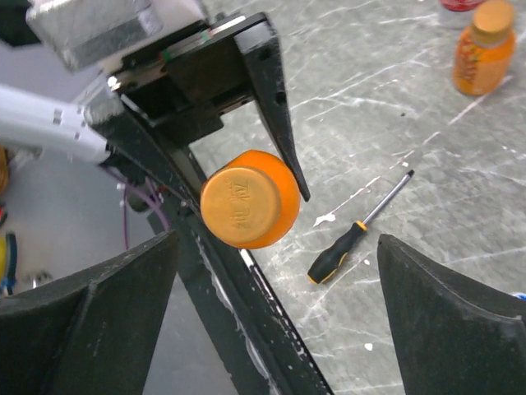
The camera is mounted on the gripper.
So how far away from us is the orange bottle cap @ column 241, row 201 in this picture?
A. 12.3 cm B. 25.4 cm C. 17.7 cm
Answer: C
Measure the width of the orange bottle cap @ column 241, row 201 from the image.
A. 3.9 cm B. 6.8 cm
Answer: A
